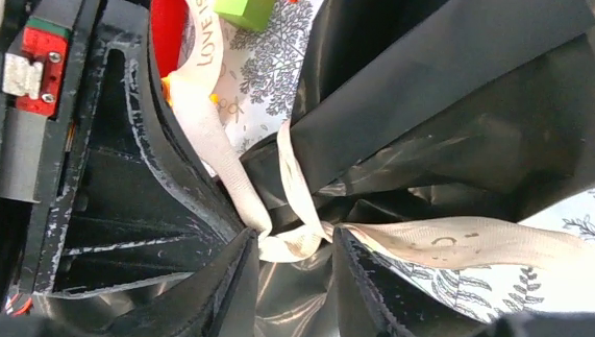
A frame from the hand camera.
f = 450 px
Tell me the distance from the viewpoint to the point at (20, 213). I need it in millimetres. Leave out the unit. 132
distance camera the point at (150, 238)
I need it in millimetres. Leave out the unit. 158
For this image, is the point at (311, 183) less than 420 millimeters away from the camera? Yep.
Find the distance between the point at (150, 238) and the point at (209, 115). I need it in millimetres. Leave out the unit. 63
